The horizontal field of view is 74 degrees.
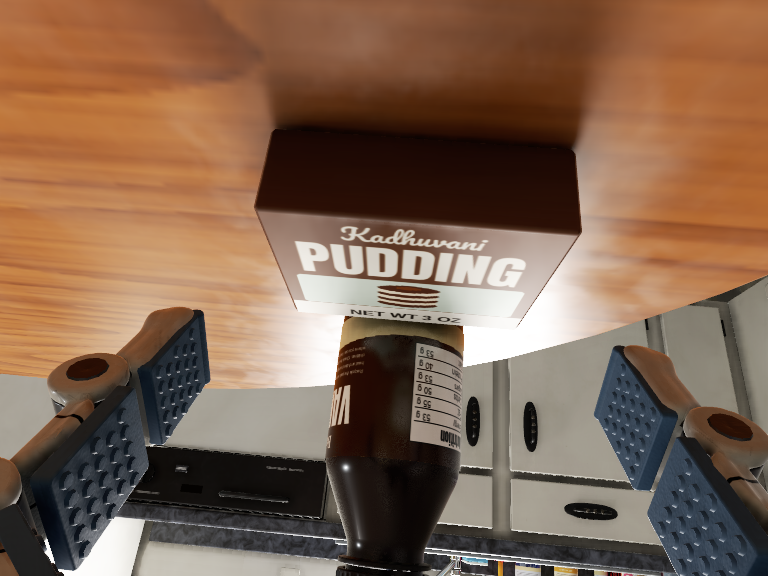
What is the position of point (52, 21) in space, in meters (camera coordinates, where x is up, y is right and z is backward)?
(0.062, -0.077, -0.119)

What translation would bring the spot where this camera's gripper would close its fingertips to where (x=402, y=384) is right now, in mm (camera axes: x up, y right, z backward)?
(-15, 2, -48)

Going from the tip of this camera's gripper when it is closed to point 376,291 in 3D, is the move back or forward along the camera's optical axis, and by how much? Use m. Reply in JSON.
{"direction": "forward", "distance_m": 0.033}

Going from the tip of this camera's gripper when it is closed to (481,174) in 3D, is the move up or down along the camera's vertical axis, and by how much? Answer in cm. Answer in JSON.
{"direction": "up", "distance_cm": 5.0}

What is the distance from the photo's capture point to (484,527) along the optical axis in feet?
4.600

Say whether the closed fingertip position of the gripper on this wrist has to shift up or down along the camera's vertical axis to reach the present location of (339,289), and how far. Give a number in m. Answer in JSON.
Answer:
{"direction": "up", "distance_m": 0.019}

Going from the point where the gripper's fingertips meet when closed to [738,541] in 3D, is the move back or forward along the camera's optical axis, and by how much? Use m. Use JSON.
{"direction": "back", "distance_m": 0.058}

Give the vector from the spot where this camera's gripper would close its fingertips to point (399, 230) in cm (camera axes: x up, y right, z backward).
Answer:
(3.5, -0.1, 0.4)

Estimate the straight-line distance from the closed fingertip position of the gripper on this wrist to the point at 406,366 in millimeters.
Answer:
51

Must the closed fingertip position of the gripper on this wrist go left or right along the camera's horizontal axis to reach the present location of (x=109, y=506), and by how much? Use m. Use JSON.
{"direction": "left", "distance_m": 0.058}

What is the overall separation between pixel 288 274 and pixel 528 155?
0.268 ft

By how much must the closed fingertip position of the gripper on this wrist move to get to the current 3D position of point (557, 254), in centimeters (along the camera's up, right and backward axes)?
(2.9, 4.2, 0.0)

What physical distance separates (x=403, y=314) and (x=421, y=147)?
0.068m

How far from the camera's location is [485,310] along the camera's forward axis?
0.178 meters

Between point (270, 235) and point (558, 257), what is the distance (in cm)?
8.0

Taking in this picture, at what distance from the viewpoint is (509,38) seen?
0.367 ft

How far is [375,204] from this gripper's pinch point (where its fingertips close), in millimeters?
42

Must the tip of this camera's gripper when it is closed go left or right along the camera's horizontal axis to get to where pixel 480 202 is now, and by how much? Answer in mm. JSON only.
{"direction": "right", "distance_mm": 20}

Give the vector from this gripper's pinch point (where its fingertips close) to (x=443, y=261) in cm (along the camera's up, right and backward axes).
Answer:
(2.7, 1.2, -1.0)

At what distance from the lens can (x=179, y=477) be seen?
143.7cm
